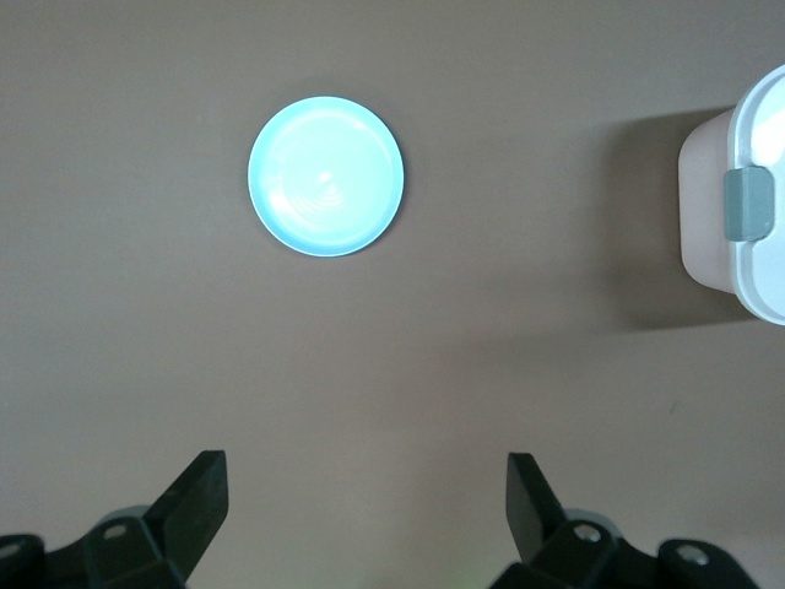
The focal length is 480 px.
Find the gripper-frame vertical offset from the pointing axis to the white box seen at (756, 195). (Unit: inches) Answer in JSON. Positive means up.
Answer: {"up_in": 5.2}
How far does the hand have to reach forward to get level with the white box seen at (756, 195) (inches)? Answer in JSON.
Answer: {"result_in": 10.5}
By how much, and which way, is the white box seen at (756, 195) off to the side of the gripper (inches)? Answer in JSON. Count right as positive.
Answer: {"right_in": 13.0}
